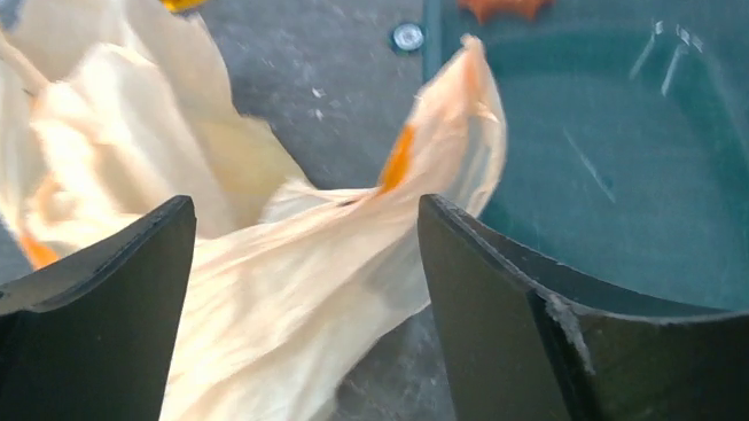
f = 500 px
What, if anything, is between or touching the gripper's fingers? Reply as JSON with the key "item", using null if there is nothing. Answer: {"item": "crumpled cream plastic bag"}
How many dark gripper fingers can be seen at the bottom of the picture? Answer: Two fingers
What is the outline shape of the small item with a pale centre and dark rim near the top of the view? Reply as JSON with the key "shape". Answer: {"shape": "round"}
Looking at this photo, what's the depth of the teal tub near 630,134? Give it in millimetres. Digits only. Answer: 372
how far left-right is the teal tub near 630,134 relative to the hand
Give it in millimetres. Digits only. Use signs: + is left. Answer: -243
